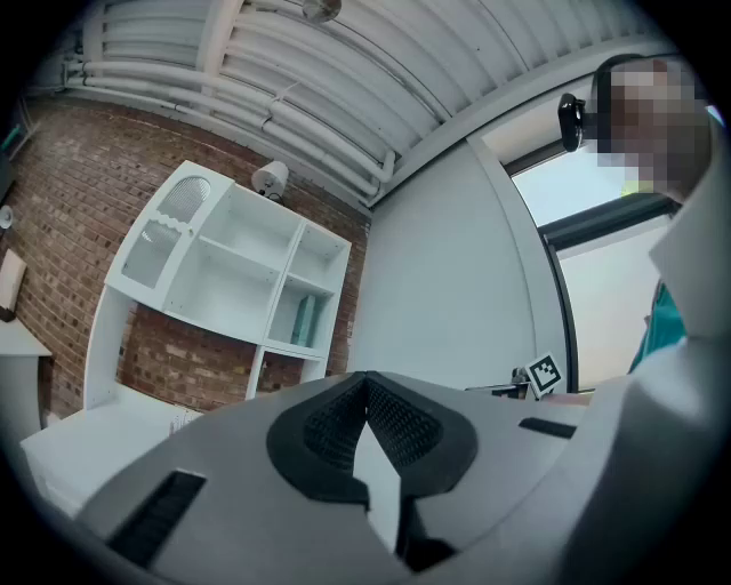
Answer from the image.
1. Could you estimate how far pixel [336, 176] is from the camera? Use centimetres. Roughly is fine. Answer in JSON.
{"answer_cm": 124}
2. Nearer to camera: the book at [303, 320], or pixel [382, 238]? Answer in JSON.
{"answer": "book at [303, 320]"}
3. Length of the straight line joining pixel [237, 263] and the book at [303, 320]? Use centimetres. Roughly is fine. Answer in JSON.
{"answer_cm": 42}
